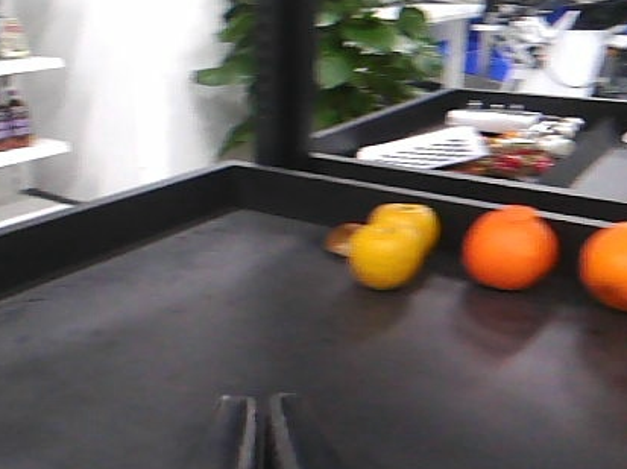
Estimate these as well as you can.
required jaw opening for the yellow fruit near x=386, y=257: 9 cm
